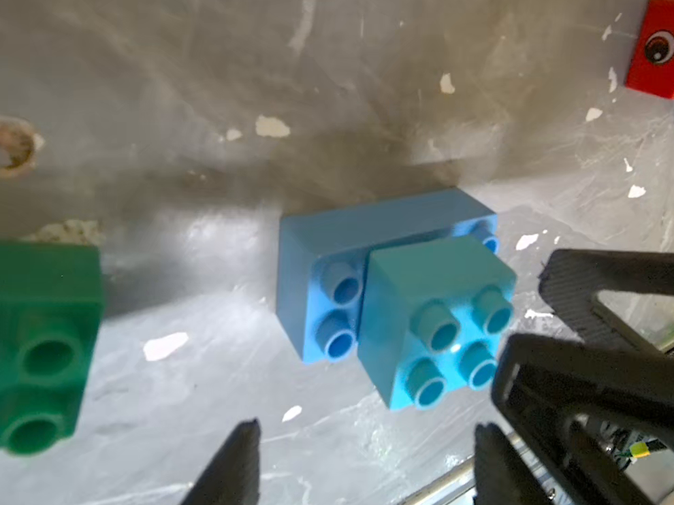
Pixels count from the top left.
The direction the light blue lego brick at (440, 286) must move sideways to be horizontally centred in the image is left.
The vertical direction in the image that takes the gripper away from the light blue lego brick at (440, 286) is down.
